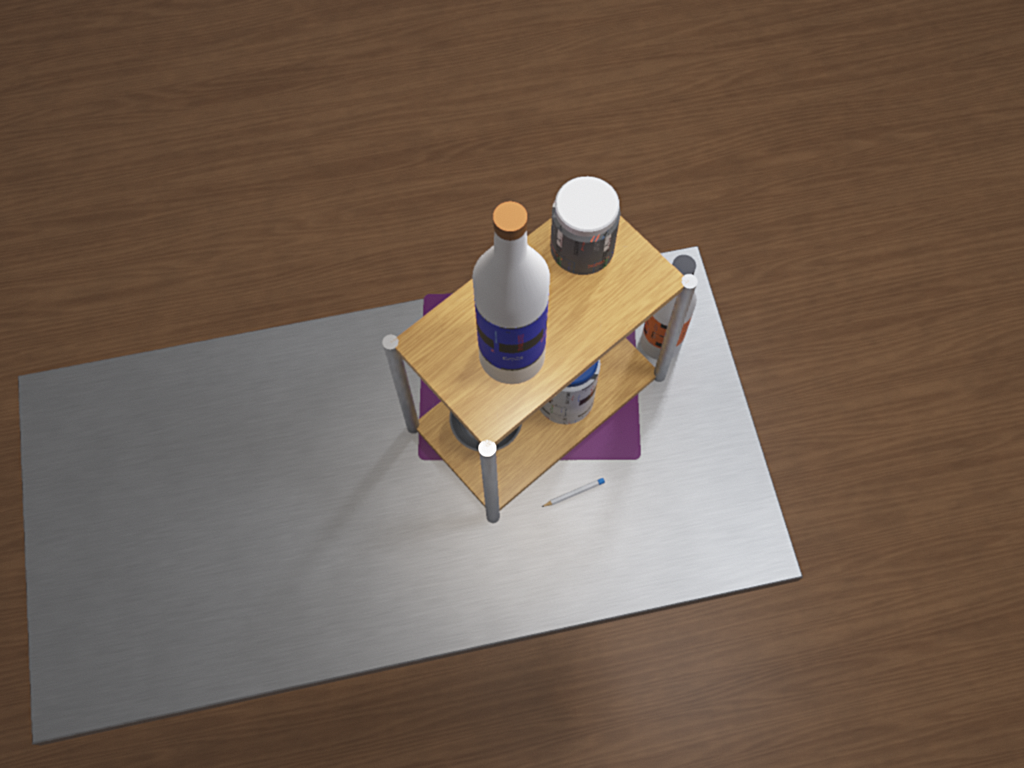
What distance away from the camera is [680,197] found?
2.659m

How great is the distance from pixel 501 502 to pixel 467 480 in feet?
0.183

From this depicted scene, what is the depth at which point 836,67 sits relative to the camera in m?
2.807

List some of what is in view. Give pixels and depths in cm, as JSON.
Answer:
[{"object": "pencil", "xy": [575, 492], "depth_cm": 144.5}]

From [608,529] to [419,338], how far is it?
40.4cm

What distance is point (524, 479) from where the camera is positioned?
1.447 meters

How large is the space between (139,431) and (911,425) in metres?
1.717

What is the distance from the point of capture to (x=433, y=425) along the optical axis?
1477 mm

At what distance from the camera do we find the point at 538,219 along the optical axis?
2637mm

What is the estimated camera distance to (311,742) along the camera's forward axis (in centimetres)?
217.6

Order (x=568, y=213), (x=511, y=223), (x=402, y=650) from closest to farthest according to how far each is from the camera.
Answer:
1. (x=511, y=223)
2. (x=568, y=213)
3. (x=402, y=650)

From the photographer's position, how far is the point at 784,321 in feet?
8.295

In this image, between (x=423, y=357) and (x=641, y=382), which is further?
(x=641, y=382)

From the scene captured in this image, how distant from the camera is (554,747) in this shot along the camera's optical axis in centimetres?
216.9

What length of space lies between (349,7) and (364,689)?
1802mm

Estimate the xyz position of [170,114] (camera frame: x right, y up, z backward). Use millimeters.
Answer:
(-890, 702, -2762)

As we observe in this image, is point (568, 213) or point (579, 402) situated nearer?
point (568, 213)

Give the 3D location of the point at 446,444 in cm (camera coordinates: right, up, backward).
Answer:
(-9.1, -8.4, -146.6)
